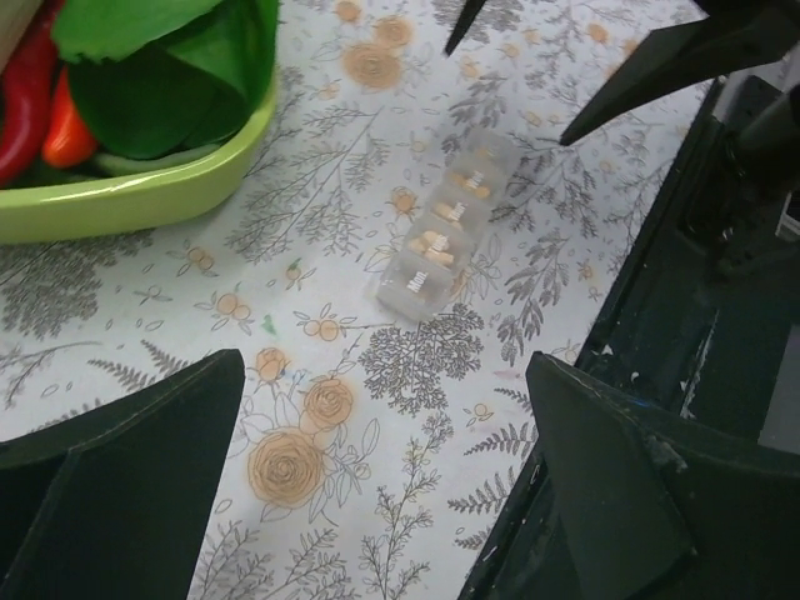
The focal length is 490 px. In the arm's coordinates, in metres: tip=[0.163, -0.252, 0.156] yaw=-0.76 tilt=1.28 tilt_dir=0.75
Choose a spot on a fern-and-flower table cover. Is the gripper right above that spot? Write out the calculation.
Fern-and-flower table cover: pixel (384, 436)
Where the gripper would land: (338, 429)
Offset right in the picture ≈ 0.026 m
Offset up in the picture ≈ -0.003 m
Picture right, in the arm's axes = (cos(yaw), sin(yaw)) = (cos(-0.76), sin(-0.76)) = (0.725, -0.689)
Picture up, in the arm's axes = (-sin(yaw), cos(yaw)) = (0.689, 0.725)
Move = offset right * picture right + offset up * picture up = 0.026 * (0.725, -0.689) + (-0.003) * (0.689, 0.725) = (0.017, -0.020) m
Target = tip + move = (0.163, -0.252) + (0.017, -0.020) = (0.180, -0.272) m
Distance to move = sqrt(0.017^2 + (-0.020)^2) = 0.026 m
Lined up (within 0.02 m)? 0.026 >= 0.02, so no
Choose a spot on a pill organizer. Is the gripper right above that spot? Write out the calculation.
Pill organizer: pixel (443, 238)
Where the gripper would land: (338, 429)
Offset right in the picture ≈ 0.063 m
Offset up in the picture ≈ 0.126 m
Picture right, in the arm's axes = (cos(yaw), sin(yaw)) = (cos(-0.76), sin(-0.76)) = (0.725, -0.689)
Picture up, in the arm's axes = (-sin(yaw), cos(yaw)) = (0.689, 0.725)
Move = offset right * picture right + offset up * picture up = 0.063 * (0.725, -0.689) + 0.126 * (0.689, 0.725) = (0.132, 0.048) m
Target = tip + move = (0.163, -0.252) + (0.132, 0.048) = (0.295, -0.204) m
Distance to move = sqrt(0.132^2 + 0.048^2) = 0.140 m
Lined up (within 0.02 m)? 0.140 >= 0.02, so no
